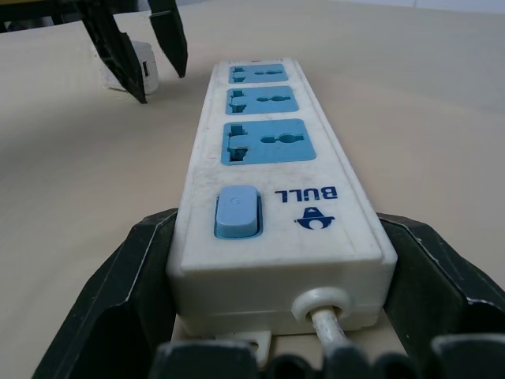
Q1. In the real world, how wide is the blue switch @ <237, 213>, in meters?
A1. around 0.011m

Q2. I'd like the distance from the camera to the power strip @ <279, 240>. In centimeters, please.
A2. around 7.7cm

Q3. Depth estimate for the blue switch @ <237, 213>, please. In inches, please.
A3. around 3.2in

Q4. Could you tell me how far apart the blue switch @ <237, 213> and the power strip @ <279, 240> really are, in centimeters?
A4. around 1.3cm

